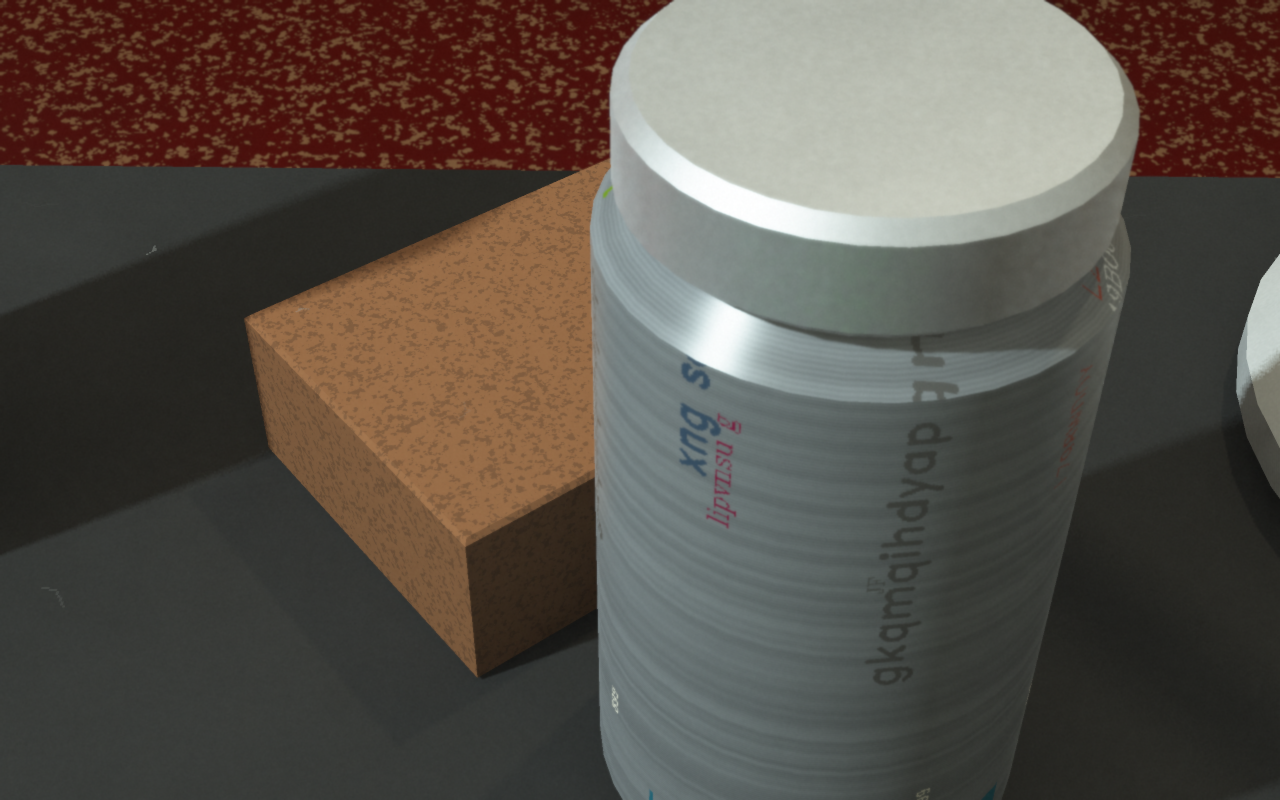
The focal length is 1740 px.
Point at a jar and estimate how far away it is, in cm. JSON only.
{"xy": [845, 385], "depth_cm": 17.8}
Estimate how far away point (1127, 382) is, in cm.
33.0
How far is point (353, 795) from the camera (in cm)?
26.0
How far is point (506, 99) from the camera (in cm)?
199.4
